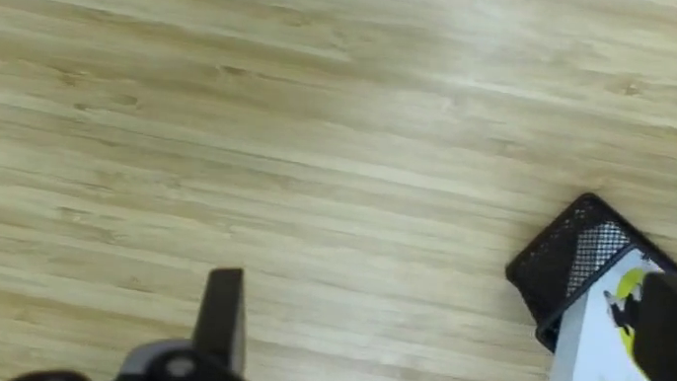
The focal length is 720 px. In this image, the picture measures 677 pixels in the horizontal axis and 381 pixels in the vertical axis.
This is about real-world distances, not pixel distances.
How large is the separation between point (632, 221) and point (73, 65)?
28.1 cm

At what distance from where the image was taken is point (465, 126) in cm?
34.8

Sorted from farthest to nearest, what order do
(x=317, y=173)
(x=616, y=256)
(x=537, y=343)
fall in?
(x=537, y=343)
(x=317, y=173)
(x=616, y=256)

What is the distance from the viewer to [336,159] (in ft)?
1.152

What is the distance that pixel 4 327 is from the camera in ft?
1.236

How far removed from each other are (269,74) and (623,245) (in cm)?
18.3

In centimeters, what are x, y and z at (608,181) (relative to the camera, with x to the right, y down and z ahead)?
(13.1, -0.4, 35.9)

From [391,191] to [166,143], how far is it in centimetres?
11.2

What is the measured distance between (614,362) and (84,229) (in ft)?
0.842

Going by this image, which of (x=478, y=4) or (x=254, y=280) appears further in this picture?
(x=254, y=280)

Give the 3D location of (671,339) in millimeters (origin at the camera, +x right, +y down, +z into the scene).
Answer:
(67, 30, 148)

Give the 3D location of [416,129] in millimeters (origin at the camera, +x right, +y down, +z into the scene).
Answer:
(37, -29, 348)

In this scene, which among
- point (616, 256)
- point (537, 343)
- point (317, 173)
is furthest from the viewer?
point (537, 343)

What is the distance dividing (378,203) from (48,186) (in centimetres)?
16.3

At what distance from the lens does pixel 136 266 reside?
367 millimetres

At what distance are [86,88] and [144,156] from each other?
1.63 inches

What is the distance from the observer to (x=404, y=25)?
332 millimetres

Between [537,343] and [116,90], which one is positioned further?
[537,343]

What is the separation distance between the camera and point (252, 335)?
38.0 centimetres

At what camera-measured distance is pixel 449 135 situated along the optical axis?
349mm

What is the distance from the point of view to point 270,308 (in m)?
0.375

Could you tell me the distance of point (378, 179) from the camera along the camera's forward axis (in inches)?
13.97

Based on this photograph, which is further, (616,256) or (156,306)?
(156,306)
